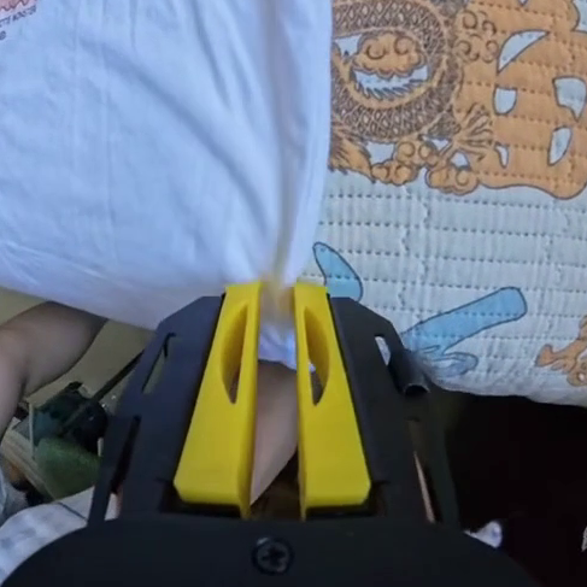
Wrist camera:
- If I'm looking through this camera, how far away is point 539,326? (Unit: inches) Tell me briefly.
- The z-distance from the camera to point 539,326 is 8.2 in.
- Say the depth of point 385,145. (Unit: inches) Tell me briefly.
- From the lens, point 385,145 is about 7.4 in away.
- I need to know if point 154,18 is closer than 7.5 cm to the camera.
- No.
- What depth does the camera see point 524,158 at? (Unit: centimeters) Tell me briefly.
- Point 524,158 sits 17.0 cm from the camera.
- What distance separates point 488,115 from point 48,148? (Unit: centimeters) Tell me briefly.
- The segment joining point 488,115 and point 48,148 has a length of 33.7 cm.
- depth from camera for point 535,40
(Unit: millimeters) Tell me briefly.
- The range from the camera to point 535,40 is 140 mm.
